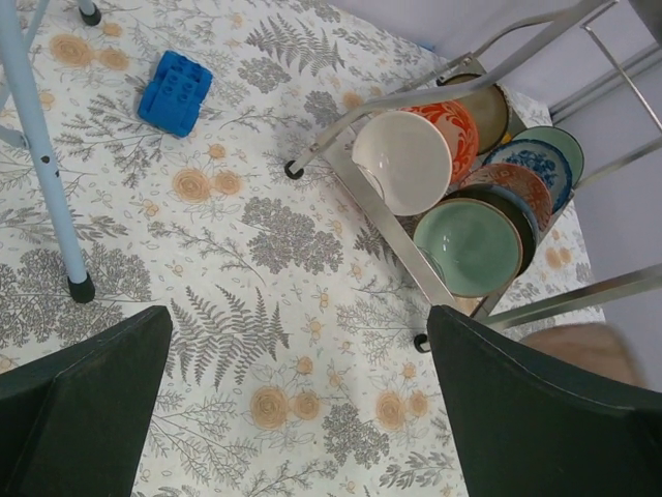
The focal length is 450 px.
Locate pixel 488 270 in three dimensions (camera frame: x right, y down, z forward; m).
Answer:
(0.178, 0.025, 0.514)

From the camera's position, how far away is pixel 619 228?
2.817 feet

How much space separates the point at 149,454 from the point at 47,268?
0.584 ft

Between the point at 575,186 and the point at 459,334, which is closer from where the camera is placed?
the point at 459,334

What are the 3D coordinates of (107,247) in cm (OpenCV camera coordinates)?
(-20.5, 0.0, 39.4)

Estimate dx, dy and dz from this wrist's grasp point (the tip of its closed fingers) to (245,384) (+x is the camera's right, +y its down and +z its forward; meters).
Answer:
(-0.072, 0.110, 0.271)

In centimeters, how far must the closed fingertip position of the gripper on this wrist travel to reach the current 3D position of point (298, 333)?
32.7

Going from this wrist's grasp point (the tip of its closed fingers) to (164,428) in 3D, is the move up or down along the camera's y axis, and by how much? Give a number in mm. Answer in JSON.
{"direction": "down", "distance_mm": 133}

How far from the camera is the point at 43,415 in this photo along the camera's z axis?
0.242 ft

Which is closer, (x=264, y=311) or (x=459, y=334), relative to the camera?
(x=459, y=334)

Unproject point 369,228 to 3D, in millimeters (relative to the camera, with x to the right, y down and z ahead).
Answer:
(48, -26, 572)

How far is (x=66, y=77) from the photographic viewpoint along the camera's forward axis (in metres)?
0.428

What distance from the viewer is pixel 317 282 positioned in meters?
0.502

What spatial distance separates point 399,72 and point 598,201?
0.489 m

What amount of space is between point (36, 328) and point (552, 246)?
29.90 inches

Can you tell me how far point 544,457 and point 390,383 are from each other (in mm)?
443

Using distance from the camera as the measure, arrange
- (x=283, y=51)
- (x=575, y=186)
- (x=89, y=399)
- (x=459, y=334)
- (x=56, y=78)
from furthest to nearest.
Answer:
(x=575, y=186) > (x=283, y=51) > (x=56, y=78) > (x=459, y=334) > (x=89, y=399)

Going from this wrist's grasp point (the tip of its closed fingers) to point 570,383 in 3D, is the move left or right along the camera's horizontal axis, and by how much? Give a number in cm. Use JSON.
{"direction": "right", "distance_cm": 5.3}

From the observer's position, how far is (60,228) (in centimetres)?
30.6

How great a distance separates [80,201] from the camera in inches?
15.57

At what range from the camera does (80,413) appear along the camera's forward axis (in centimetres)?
8.6

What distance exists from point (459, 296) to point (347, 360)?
0.517 ft

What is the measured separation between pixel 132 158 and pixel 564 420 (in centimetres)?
44.9

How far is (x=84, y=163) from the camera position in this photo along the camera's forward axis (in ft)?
1.344

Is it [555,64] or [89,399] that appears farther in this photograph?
[555,64]

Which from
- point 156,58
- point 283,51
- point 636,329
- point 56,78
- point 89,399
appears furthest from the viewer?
point 636,329

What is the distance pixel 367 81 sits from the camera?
67.2cm
